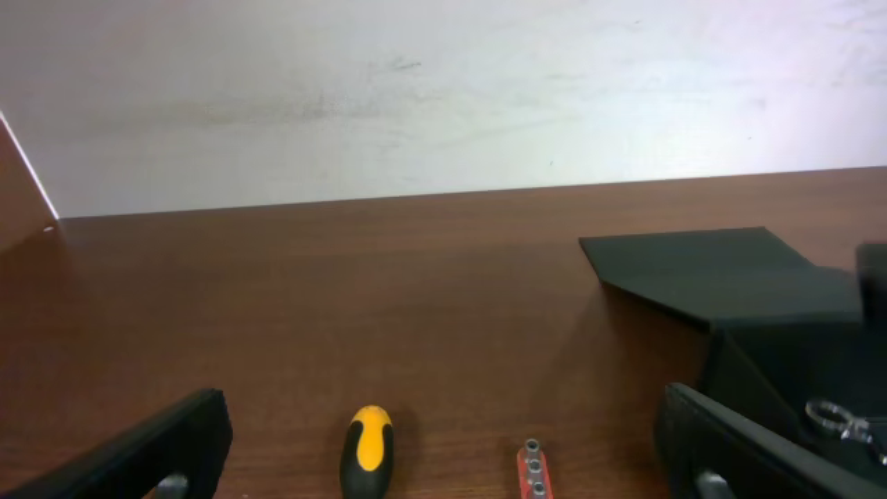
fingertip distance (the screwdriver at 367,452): 0.174 m
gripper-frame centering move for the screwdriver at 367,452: 0.041 m left; 0.135 m down
